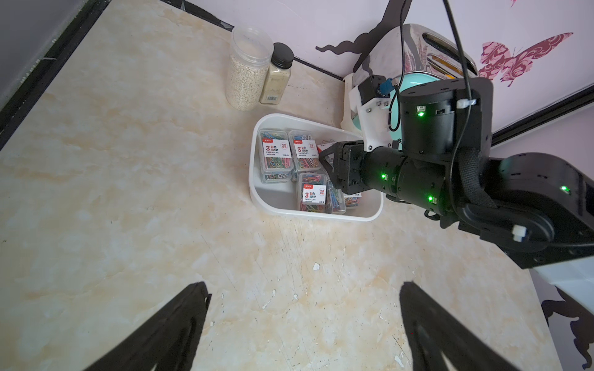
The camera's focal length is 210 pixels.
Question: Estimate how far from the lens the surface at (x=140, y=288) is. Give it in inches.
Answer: 10.2 inches

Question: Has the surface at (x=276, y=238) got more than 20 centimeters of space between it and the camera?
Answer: yes

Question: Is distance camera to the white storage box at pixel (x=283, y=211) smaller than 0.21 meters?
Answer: no

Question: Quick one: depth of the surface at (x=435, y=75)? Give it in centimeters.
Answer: 35.0 centimeters

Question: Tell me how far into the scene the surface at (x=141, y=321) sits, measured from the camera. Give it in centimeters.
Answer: 25.0 centimeters

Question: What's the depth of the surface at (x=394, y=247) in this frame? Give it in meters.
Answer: 0.427 meters

